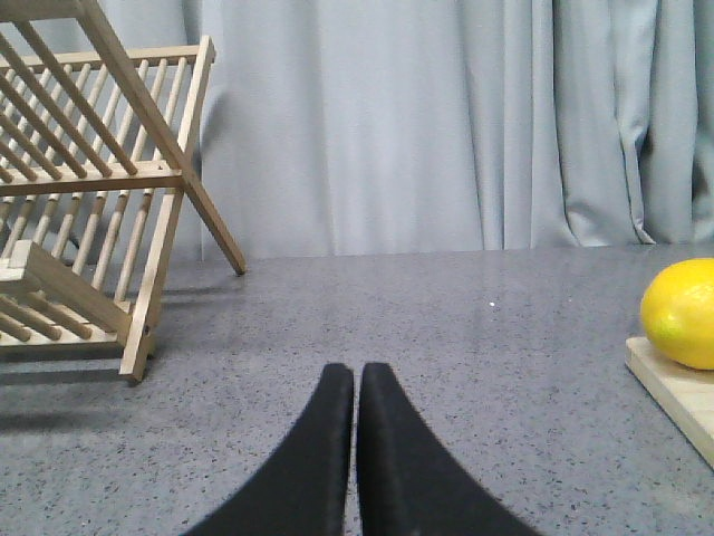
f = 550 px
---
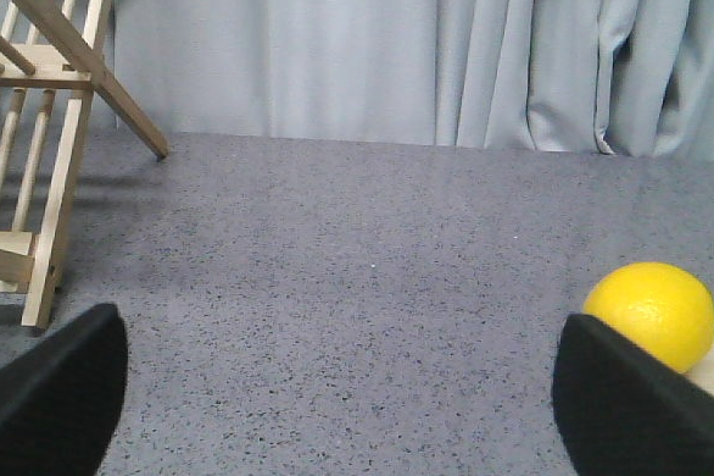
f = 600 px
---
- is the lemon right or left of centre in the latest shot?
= right
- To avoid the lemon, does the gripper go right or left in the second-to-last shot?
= left
